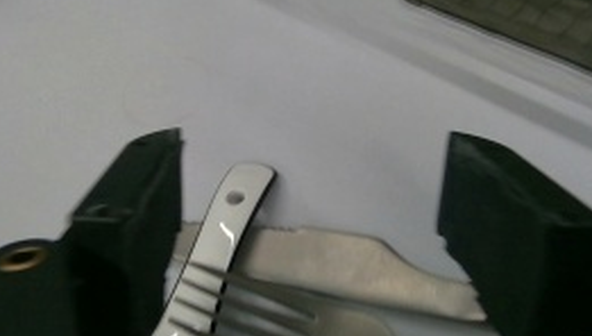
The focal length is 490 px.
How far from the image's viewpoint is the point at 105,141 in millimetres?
195

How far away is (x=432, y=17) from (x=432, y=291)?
0.12 m

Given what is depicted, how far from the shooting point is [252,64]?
0.681 ft

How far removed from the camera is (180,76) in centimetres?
21.0

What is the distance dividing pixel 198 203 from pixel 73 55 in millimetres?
111

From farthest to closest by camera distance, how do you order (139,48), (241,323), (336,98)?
(139,48)
(336,98)
(241,323)

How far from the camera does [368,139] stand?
18.0 centimetres

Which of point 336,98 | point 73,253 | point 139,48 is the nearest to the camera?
point 73,253

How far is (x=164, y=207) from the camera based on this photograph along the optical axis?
8.6 centimetres

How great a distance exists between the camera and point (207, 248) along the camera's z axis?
0.493ft

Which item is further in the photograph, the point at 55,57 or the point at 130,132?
the point at 55,57

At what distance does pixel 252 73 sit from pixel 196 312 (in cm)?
10.3

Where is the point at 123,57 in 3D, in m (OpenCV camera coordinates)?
(-0.080, -0.051, 0.221)

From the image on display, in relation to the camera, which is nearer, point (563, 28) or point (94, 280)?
point (94, 280)

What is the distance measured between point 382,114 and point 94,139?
0.379ft

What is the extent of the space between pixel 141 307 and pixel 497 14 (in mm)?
174

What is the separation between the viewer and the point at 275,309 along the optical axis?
0.488 ft

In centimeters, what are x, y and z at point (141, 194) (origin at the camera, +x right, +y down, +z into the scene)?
(-2.4, 0.4, 7.6)

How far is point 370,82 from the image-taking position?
0.19 m

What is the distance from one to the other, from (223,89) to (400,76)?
7.2cm

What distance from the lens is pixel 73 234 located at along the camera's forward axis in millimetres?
69

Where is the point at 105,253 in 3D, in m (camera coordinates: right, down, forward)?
(-0.027, 0.012, 0.069)
